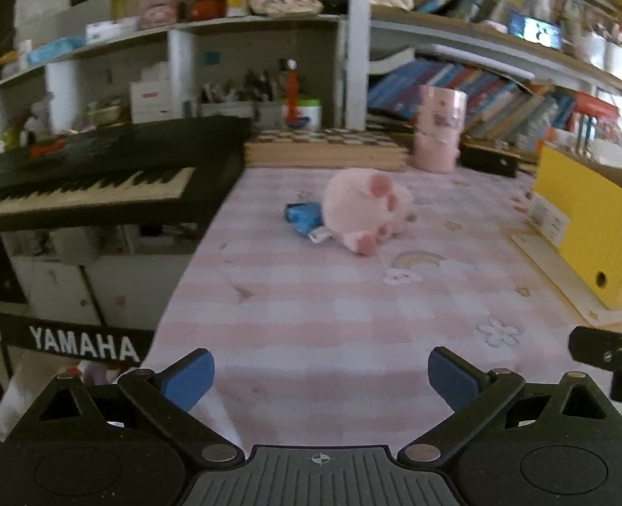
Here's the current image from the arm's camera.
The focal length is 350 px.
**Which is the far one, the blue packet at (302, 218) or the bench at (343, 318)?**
the blue packet

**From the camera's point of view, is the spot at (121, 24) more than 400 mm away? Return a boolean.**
true

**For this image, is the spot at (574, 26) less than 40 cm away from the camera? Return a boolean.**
false

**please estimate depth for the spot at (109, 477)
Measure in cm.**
4.6 cm

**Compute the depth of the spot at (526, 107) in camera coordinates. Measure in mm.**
735 mm

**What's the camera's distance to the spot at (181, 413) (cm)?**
7.1 cm

